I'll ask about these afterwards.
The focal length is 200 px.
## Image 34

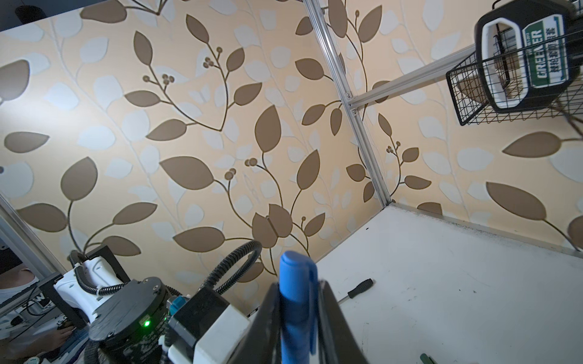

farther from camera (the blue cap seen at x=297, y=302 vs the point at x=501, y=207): The point at x=501, y=207.
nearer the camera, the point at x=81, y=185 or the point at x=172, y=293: The point at x=172, y=293.
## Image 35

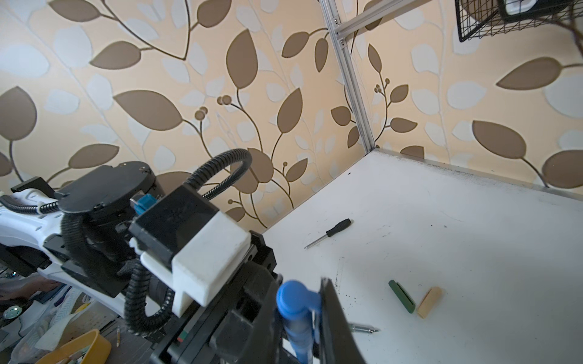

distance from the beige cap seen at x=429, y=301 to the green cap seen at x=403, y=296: 4.1 centimeters.
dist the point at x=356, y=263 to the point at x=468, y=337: 20.8 centimeters.
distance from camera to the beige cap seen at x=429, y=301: 34.5 centimeters.
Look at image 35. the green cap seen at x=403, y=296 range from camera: 36.6 centimeters.
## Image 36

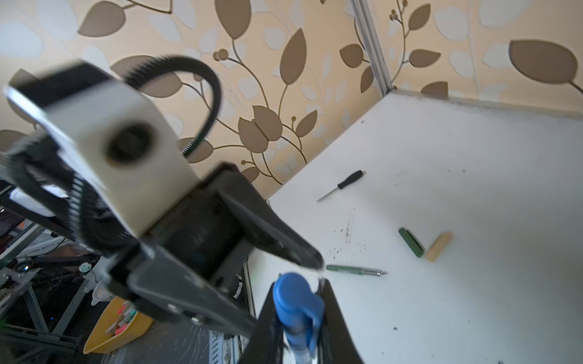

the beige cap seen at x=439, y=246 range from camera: 34.5 centimeters.
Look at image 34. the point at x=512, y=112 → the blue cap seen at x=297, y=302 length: 38.2 centimeters.
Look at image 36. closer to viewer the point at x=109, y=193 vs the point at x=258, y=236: The point at x=109, y=193.
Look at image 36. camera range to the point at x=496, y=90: 47.6 centimeters.
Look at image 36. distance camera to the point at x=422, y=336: 29.3 centimeters.
